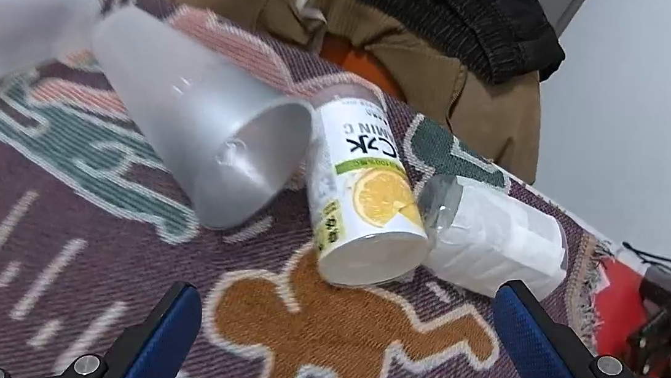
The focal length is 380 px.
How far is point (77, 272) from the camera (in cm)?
16.0
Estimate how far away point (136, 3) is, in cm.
26.5
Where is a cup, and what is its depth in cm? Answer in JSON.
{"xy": [225, 132], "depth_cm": 16.5}
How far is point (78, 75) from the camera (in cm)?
24.2
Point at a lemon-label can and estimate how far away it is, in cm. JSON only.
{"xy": [368, 229], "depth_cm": 18.1}
